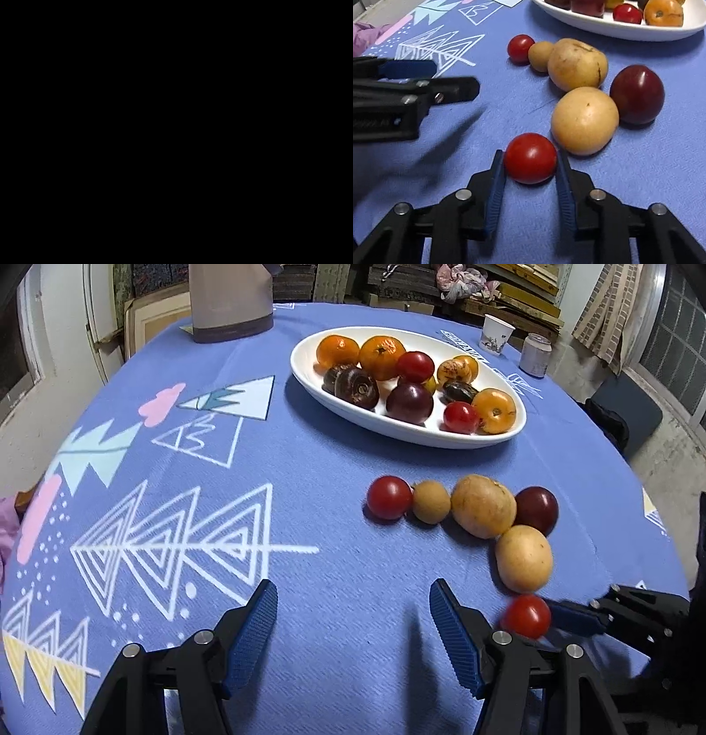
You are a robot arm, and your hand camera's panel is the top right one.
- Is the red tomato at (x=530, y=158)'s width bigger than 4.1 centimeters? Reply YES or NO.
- NO
